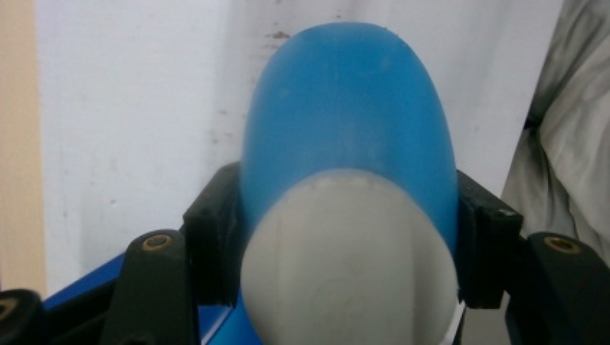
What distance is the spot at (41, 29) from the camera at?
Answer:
about 0.327 m
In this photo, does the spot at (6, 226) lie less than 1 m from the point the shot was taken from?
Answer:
yes
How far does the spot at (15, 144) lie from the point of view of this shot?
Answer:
about 0.377 m
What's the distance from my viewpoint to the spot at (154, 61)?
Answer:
about 0.319 m
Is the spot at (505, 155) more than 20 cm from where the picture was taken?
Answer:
yes
